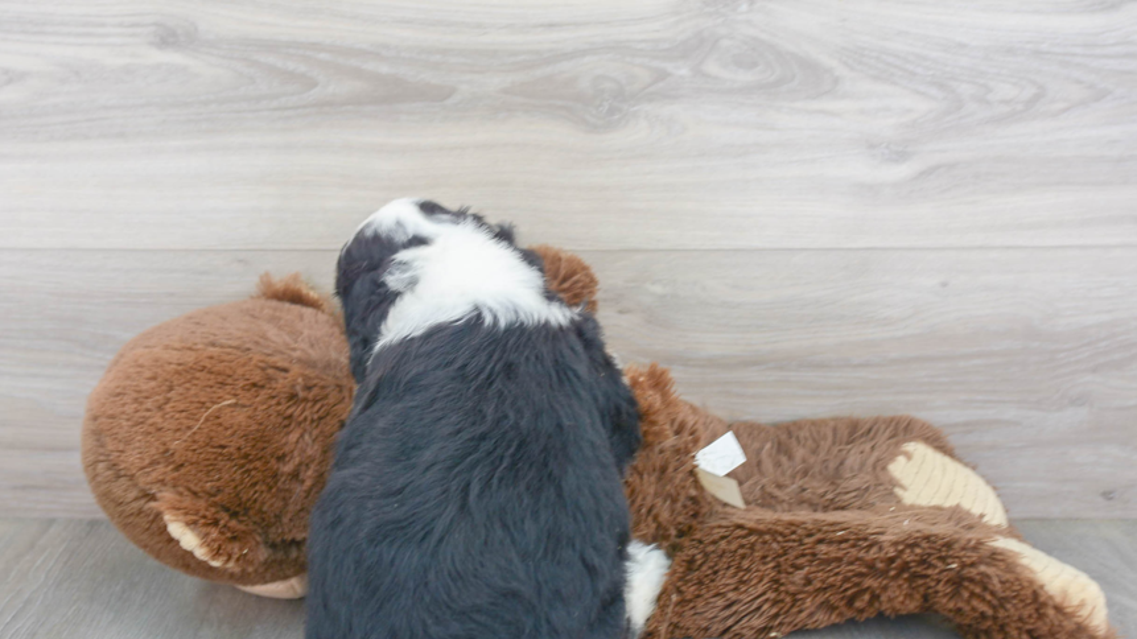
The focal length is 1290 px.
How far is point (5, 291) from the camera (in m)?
0.772
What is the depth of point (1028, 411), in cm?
78.3
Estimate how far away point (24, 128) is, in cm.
74.8
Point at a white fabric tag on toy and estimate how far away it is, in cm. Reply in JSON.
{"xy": [720, 468], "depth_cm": 67.4}
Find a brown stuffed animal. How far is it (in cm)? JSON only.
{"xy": [733, 564], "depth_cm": 66.8}
